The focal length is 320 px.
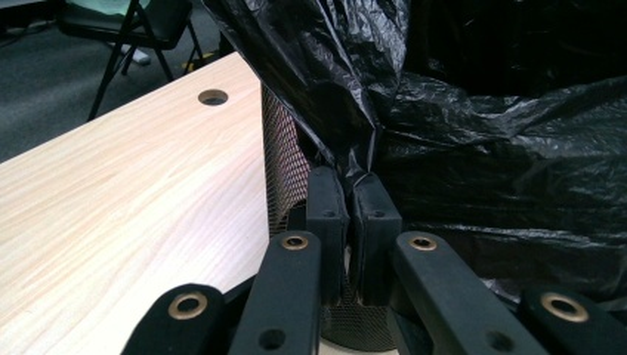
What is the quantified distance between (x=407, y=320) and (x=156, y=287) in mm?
310

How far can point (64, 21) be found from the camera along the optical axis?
1.101 m

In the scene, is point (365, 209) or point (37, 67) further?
point (37, 67)

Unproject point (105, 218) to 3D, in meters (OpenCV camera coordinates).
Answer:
(-0.236, 0.046, 0.362)

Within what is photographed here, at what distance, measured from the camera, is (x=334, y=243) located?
0.268 ft

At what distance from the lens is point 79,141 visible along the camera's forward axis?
43.8cm

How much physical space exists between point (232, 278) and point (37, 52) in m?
2.099

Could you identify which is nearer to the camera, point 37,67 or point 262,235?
point 262,235

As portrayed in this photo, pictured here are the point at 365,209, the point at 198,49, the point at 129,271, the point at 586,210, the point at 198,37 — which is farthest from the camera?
the point at 198,37

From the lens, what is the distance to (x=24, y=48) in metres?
1.717

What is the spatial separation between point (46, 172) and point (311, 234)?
460mm

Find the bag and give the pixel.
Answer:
[479, 148]

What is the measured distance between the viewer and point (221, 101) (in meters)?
0.543

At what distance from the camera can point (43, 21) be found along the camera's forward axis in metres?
1.879

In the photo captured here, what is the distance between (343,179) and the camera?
10.6 cm

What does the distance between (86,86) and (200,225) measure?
1605 mm

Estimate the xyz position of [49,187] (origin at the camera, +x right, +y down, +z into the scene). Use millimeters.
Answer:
(-316, 11, 381)

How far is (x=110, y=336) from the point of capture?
0.283 metres
